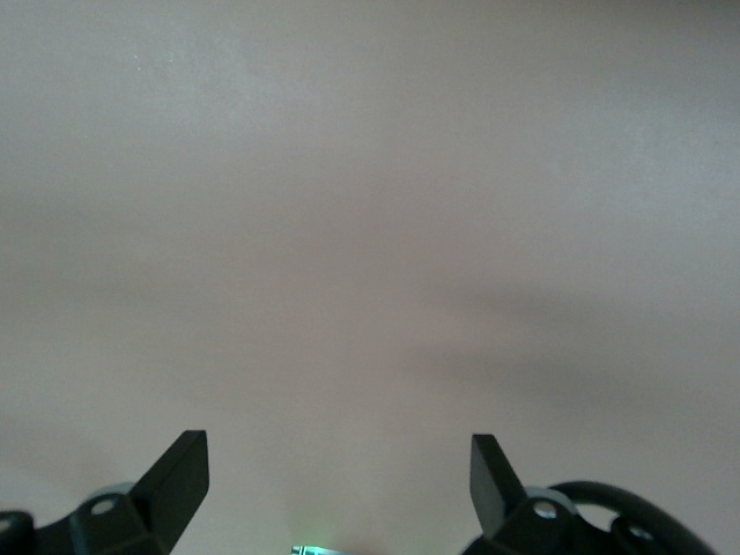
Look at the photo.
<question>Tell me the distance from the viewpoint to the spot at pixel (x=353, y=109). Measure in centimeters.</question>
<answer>51.9 centimetres.</answer>
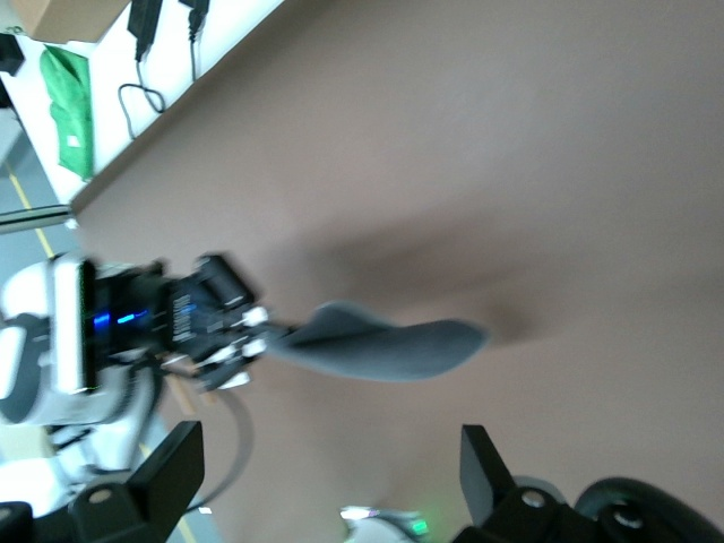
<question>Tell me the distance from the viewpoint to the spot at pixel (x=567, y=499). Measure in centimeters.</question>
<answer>67.6 centimetres.</answer>
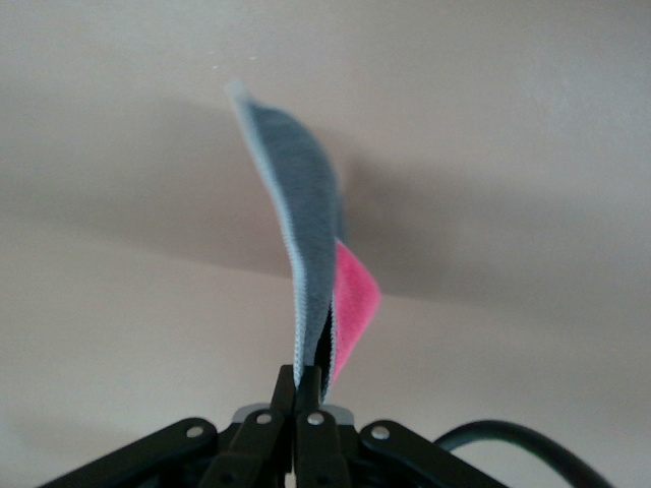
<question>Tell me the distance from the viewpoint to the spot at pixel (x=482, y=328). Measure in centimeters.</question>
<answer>48.3 centimetres.</answer>
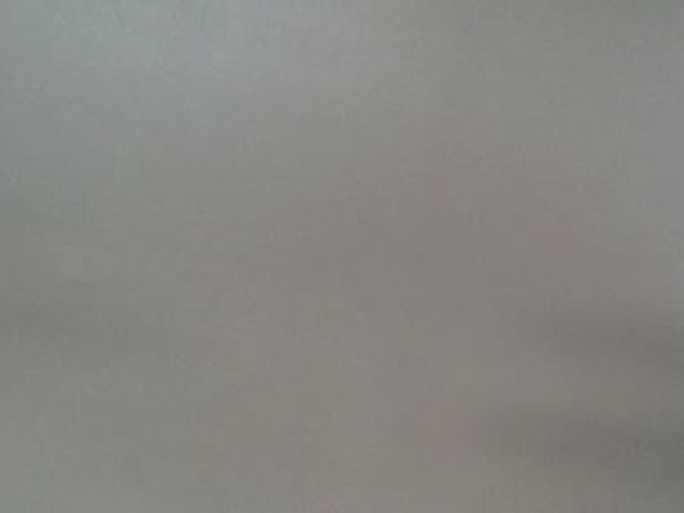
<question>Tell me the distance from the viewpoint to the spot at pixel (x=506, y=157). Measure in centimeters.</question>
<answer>53.3 centimetres.</answer>
